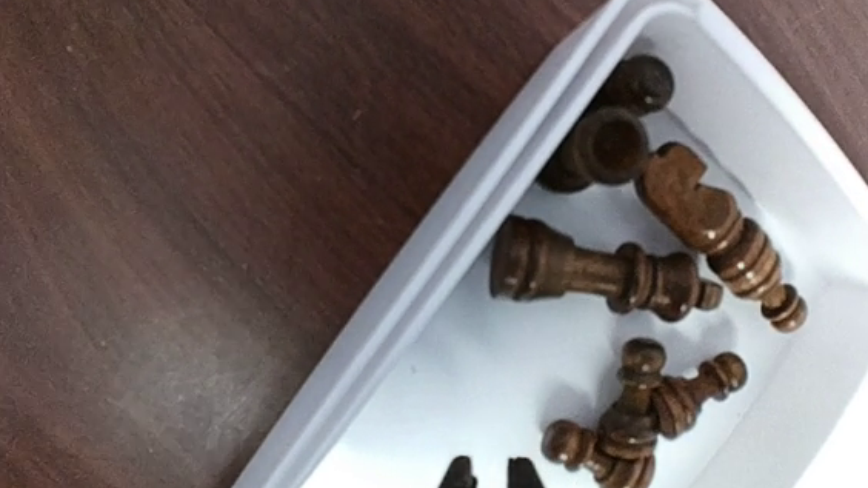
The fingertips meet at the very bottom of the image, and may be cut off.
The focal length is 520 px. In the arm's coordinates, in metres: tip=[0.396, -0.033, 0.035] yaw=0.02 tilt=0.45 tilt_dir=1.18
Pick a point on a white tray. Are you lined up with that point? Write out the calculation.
White tray: pixel (468, 384)
Going straight down, the gripper lands at: (474, 430)
Error right in the image ~ -0.002 m
Error up in the image ~ 0.012 m
Image right, in the arm's axes = (cos(yaw), sin(yaw)) = (cos(0.02), sin(0.02)) = (1.000, 0.020)
Image up, in the arm's axes = (-sin(yaw), cos(yaw)) = (-0.020, 1.000)
Move = error right * image right + error up * image up = -0.002 * (1.000, 0.020) + 0.012 * (-0.020, 1.000) = (-0.002, 0.012) m
Goal = tip + move = (0.396, -0.033) + (-0.002, 0.012) = (0.394, -0.021) m
Length of the move = sqrt((-0.002)**2 + 0.012**2) = 0.012 m
Lined up (within 0.02 m)? 0.012 < 0.02, so yes
